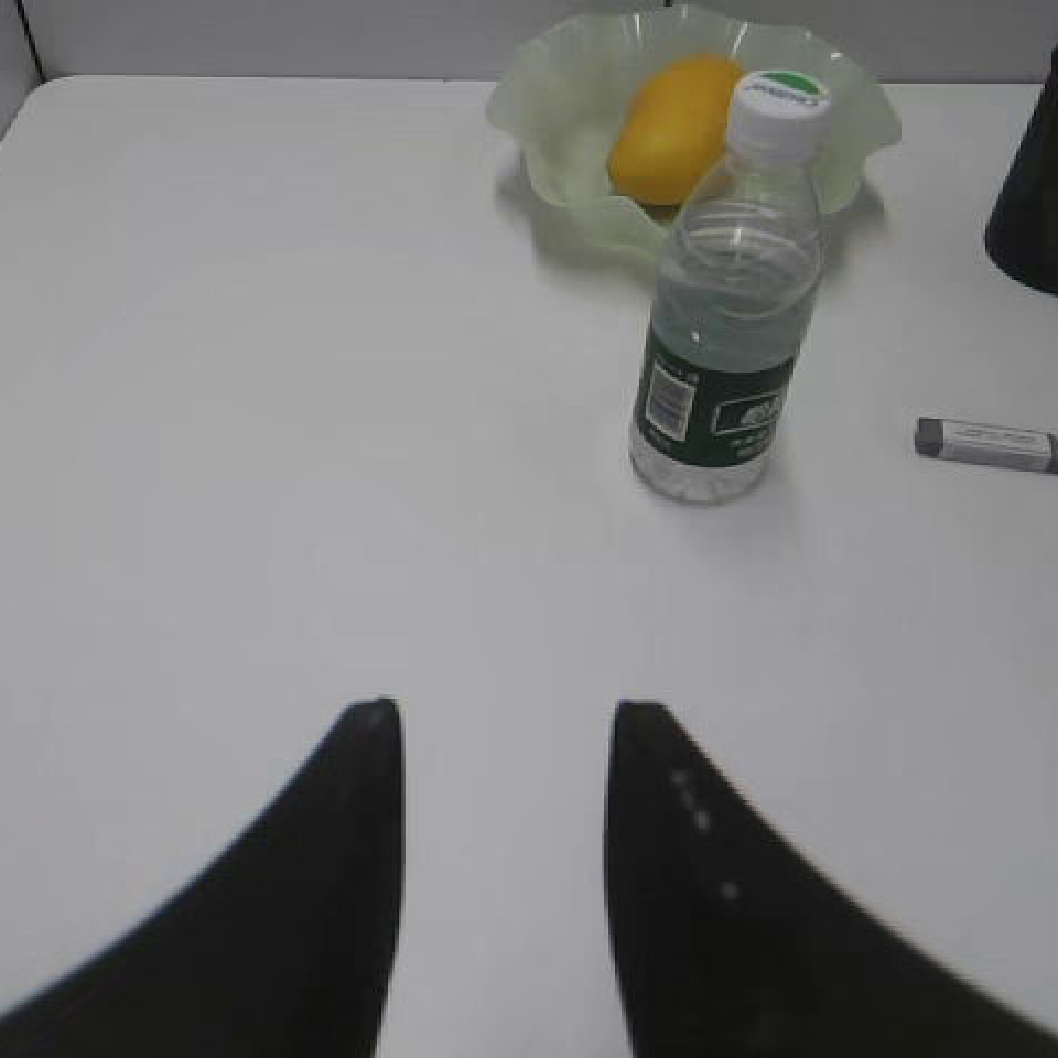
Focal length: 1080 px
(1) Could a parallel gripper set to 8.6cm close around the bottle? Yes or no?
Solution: yes
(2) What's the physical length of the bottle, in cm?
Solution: Best guess, 16.9cm.
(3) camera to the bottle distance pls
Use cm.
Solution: Its depth is about 37.3cm.
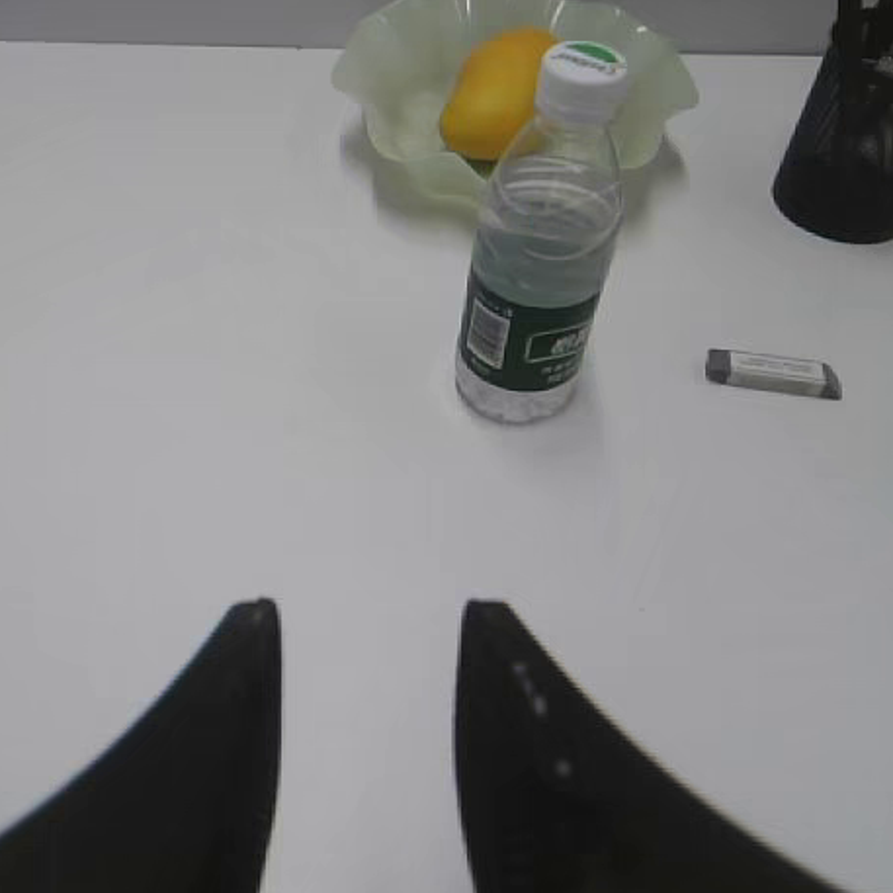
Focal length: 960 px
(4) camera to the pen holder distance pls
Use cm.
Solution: Its depth is about 49.9cm.
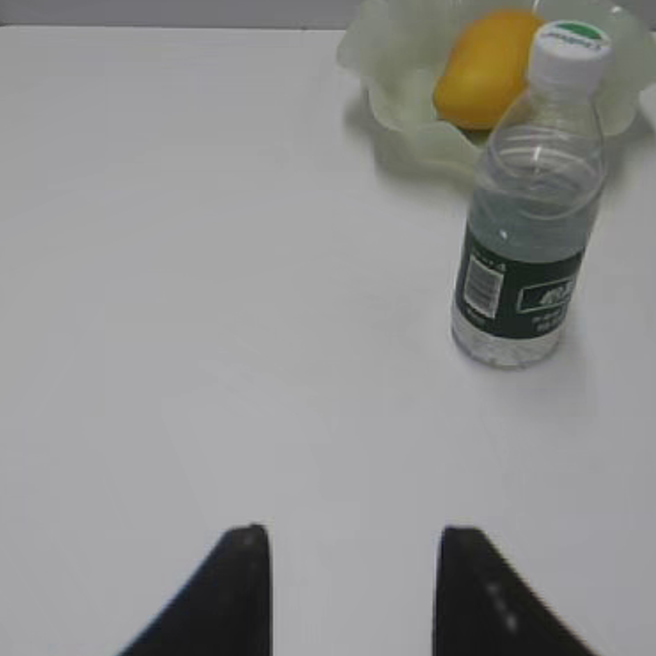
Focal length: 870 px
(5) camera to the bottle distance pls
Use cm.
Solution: Its depth is about 38.2cm.
